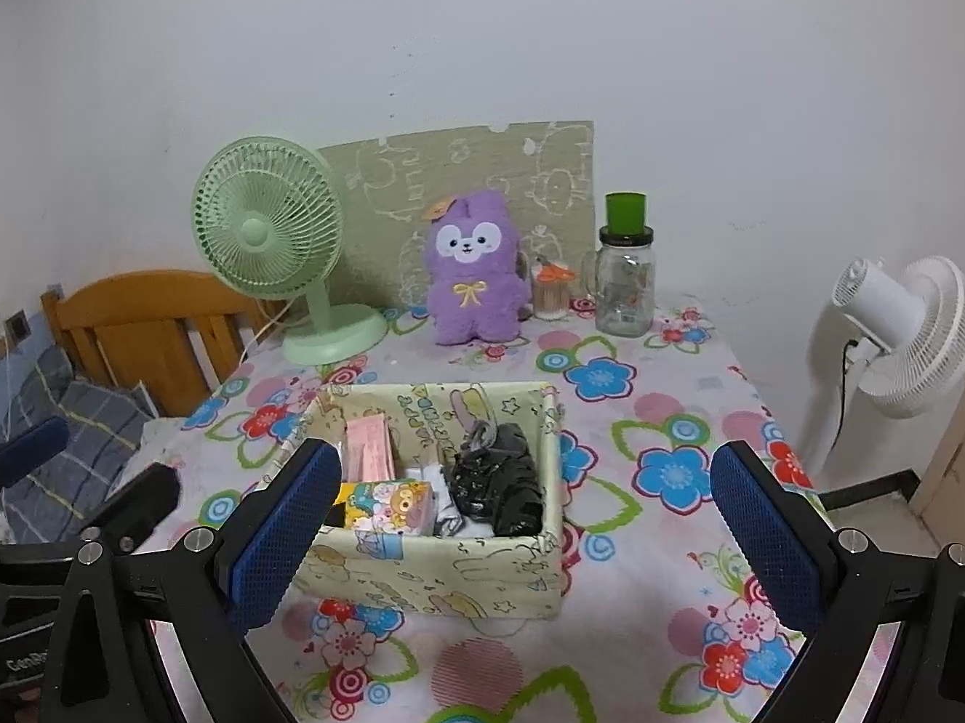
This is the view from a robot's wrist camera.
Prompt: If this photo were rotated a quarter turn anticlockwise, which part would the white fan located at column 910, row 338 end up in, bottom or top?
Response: top

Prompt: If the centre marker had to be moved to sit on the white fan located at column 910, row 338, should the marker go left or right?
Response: right

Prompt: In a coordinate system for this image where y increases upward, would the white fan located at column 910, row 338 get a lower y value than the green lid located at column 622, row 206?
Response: yes

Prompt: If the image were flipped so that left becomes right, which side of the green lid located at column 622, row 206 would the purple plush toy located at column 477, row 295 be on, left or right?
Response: right

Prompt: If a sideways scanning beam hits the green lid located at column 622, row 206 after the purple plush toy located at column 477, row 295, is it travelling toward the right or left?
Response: right

